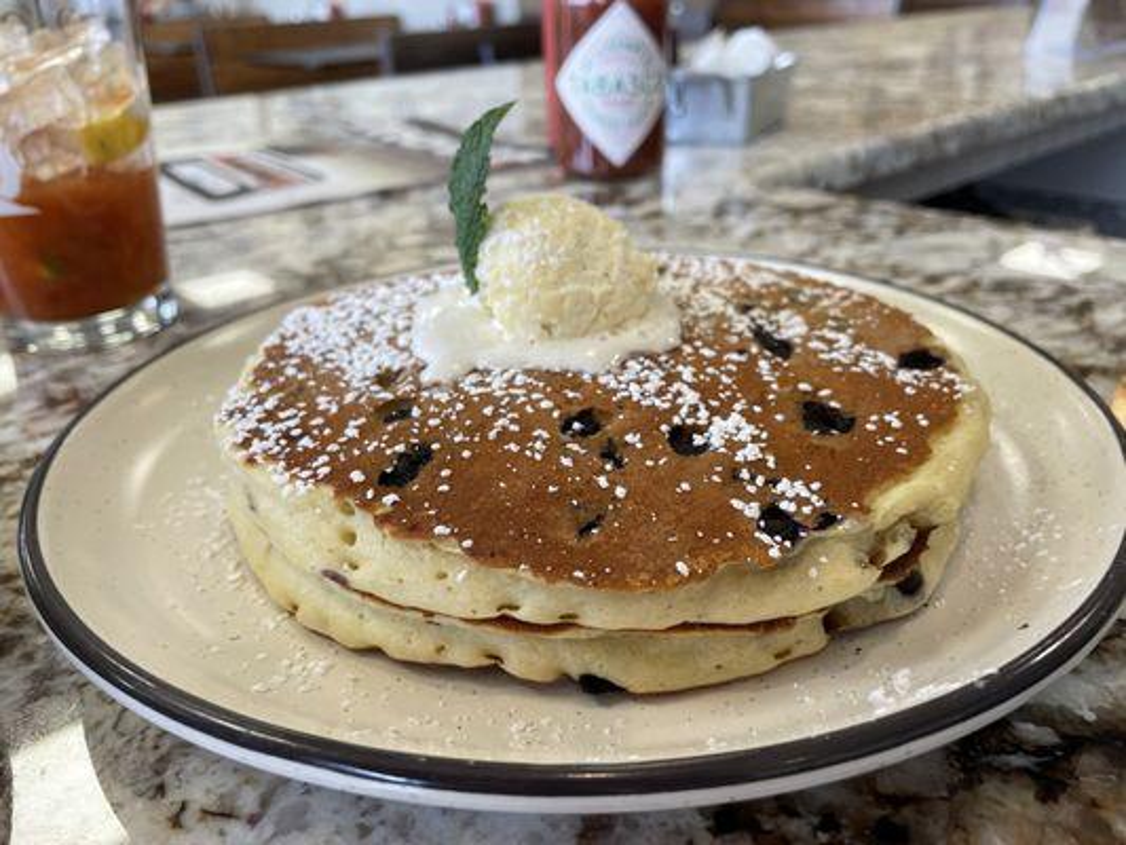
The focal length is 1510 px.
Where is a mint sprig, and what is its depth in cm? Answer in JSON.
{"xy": [472, 191], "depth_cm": 39.4}
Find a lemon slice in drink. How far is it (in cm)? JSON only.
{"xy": [113, 136], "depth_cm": 47.9}
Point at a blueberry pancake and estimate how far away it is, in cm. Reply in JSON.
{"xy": [605, 484], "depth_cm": 33.8}
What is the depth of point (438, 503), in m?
0.334
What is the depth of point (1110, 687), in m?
0.330
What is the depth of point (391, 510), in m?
0.333
